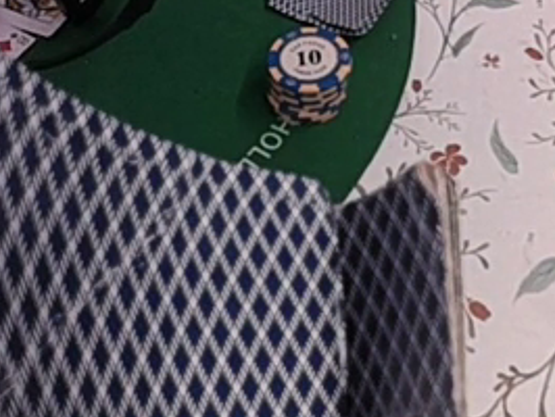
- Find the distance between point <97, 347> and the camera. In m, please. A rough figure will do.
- 0.06 metres.
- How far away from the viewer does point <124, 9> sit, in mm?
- That's 392 millimetres.
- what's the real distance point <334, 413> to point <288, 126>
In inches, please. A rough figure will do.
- Around 11 inches.
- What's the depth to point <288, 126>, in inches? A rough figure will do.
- 14 inches from the camera.
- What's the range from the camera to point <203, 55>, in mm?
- Approximately 381 millimetres.
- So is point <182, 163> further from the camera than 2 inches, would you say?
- Yes.
